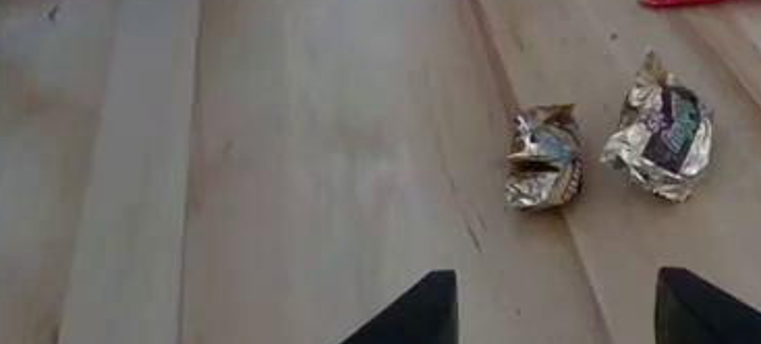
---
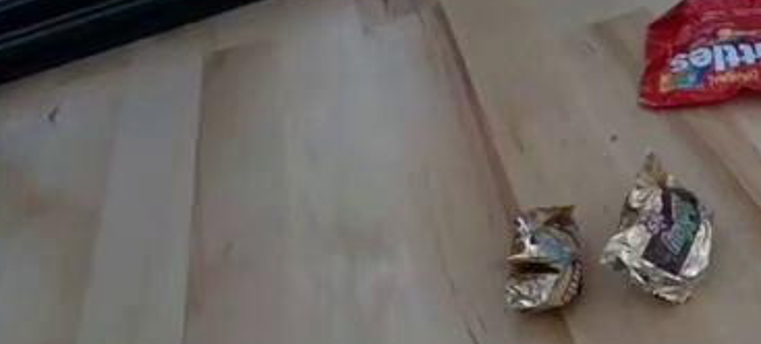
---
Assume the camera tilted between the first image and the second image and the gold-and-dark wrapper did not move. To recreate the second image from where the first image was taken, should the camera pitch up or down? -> Up
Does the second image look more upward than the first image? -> Yes
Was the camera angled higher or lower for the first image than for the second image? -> Lower
